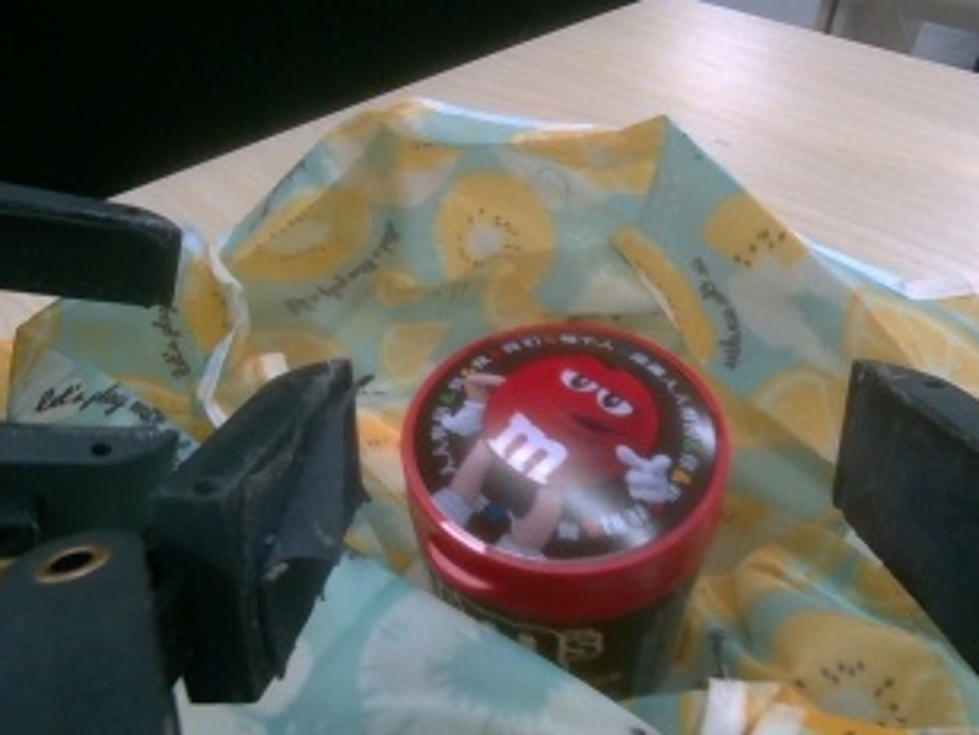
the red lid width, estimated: 5.9 centimetres
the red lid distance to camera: 12.7 centimetres
